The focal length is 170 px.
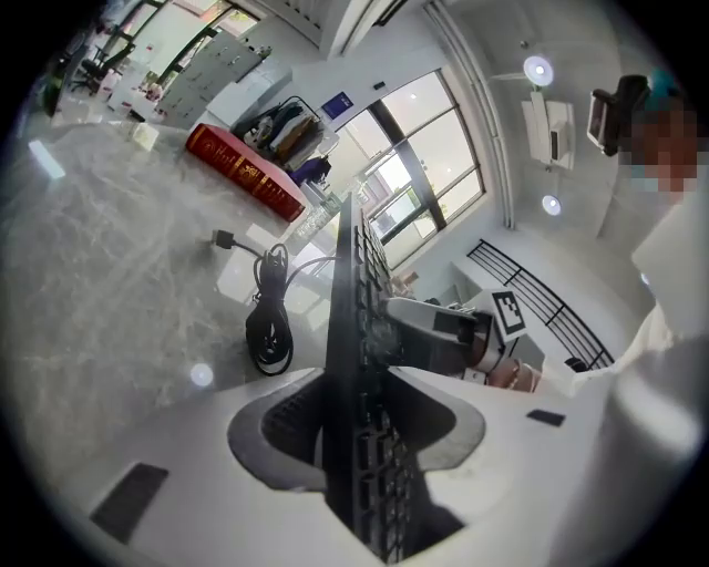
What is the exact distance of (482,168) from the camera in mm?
3394

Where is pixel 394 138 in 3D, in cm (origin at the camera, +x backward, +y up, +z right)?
(-268.8, 296.7, 75.8)

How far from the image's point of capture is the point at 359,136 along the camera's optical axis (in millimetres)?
2563

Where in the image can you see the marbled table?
(100,299)

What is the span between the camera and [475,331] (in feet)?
0.52

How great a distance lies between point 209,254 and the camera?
0.388 feet

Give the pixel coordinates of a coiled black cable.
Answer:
(269,320)

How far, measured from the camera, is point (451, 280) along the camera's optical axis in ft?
17.96

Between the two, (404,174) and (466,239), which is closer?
(404,174)

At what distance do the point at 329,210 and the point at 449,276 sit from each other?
579.4cm

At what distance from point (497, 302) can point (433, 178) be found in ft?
14.87

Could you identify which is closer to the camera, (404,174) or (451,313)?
(451,313)

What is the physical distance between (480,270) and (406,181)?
326.3 centimetres

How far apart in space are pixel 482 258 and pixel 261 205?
5843mm

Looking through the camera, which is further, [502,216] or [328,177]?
[502,216]

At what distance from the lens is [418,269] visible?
4.70 m

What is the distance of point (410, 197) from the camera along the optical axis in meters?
3.62

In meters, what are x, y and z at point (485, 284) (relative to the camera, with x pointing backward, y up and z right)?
(-3.966, 0.066, 3.537)

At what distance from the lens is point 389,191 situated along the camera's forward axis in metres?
3.42
